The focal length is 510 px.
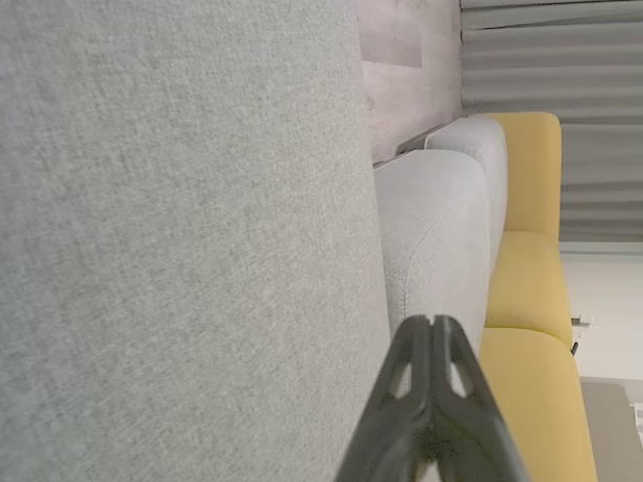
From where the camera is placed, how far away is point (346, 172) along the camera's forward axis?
1.000 feet

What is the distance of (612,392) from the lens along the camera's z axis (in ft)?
5.684

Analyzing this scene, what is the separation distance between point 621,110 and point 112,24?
3732 millimetres

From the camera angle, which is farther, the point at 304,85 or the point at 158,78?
the point at 304,85

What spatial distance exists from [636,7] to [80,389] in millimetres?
3801

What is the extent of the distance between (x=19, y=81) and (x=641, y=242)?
13.054 feet

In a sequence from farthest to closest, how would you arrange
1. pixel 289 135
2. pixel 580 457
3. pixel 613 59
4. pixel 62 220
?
1. pixel 613 59
2. pixel 580 457
3. pixel 289 135
4. pixel 62 220

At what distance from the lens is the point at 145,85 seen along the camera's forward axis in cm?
15.5

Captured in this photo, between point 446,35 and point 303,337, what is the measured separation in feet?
9.604

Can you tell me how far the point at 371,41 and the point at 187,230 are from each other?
1.529m

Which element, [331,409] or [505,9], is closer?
[331,409]

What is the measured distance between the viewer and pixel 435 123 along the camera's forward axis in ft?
8.416

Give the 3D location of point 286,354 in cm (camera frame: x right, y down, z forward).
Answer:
(-1.5, 4.9, 22.1)

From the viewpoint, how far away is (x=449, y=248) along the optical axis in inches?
33.47

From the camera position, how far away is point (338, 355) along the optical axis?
0.275m

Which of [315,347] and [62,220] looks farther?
[315,347]

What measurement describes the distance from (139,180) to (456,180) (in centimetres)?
109.5

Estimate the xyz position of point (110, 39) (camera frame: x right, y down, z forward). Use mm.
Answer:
(-52, -51, 145)

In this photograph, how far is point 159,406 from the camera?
0.154 meters

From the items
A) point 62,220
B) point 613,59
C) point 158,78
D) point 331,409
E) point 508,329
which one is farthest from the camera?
point 613,59

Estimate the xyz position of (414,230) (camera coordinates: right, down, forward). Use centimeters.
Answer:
(13.6, -1.6, 74.7)

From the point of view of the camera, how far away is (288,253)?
0.742 feet

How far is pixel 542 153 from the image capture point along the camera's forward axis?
108.98 inches
